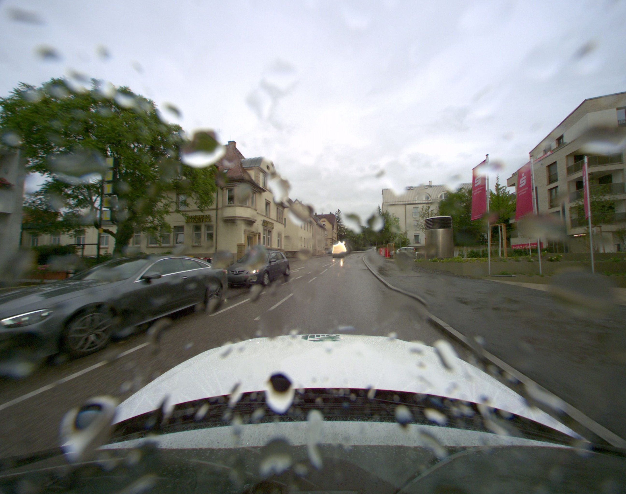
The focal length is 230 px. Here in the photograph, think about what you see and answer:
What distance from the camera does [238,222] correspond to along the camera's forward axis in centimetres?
2222

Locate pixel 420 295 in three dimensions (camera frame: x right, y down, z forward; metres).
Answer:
(3.13, 1.48, 7.09)

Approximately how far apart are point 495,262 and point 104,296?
15.2 metres

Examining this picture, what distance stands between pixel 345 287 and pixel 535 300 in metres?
5.53

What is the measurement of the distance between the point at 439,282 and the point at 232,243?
18285 millimetres

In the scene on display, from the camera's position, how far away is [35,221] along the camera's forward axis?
48.0ft

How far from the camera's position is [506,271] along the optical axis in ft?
37.9

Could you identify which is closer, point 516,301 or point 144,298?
point 144,298

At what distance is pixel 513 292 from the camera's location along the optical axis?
7.52 m

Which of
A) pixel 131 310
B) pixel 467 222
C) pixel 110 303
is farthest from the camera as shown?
pixel 467 222

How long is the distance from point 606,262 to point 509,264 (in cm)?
510

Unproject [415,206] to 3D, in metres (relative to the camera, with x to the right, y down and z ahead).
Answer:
(20.48, -8.07, 48.74)

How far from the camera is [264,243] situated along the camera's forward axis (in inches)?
1083

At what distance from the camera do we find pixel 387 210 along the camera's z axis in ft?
167

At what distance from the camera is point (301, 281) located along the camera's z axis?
10441 millimetres

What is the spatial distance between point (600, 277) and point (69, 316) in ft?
59.9

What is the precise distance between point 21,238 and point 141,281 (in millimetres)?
14441

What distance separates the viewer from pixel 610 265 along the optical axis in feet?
40.2

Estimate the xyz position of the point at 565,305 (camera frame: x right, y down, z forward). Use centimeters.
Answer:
(613, 147, 578)

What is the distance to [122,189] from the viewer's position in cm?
1227

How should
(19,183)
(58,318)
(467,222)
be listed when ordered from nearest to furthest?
(58,318) < (19,183) < (467,222)

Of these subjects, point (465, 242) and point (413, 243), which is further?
point (413, 243)

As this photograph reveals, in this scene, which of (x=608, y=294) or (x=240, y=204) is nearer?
(x=608, y=294)
